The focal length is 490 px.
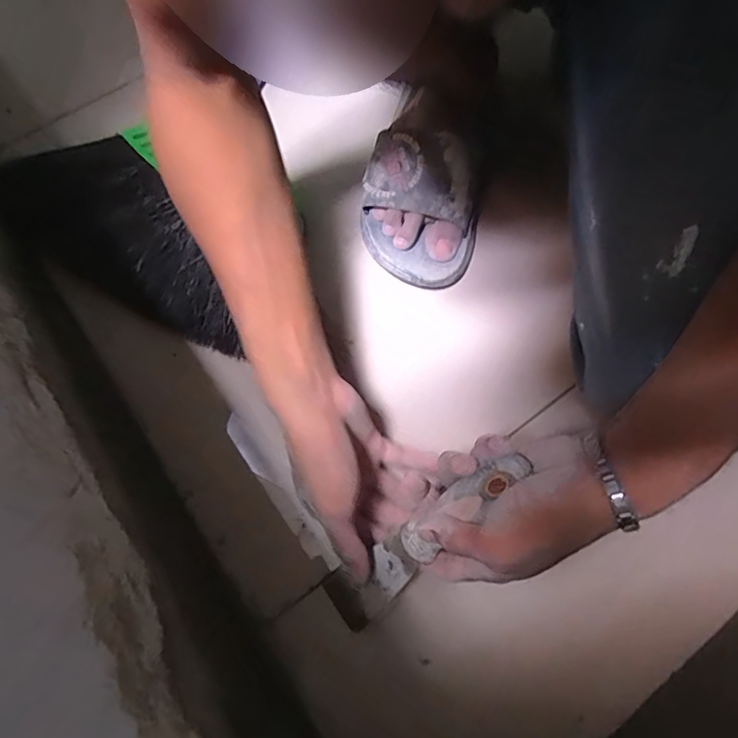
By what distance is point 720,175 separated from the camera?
0.31m

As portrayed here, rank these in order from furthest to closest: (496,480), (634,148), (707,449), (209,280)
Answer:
(209,280) > (634,148) > (496,480) > (707,449)

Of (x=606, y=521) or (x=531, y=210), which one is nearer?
(x=606, y=521)

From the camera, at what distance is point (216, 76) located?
316 mm

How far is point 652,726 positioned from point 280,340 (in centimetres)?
36.9

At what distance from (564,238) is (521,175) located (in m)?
0.07

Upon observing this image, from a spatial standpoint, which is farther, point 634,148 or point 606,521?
point 634,148

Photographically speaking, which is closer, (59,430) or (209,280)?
(59,430)

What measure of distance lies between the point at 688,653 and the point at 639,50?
435mm

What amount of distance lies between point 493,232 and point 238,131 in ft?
0.87

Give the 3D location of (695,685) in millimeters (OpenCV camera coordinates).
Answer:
(229, 222, 345)

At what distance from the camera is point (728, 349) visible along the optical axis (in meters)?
0.27

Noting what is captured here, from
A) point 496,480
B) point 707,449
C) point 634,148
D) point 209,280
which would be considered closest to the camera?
point 707,449

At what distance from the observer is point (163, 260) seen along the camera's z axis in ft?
1.53

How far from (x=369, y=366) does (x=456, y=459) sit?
0.17 meters

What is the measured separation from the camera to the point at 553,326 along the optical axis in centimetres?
47.6

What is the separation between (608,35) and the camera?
0.33m

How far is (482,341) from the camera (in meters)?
0.48

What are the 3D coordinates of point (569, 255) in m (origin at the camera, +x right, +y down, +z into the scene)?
(0.196, -0.110, 0.480)

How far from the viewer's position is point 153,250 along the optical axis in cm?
47.1

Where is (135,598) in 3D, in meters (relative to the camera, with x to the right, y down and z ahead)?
(-0.124, 0.122, 0.261)

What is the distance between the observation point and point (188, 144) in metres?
0.32

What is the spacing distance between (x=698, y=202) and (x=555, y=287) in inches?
6.68
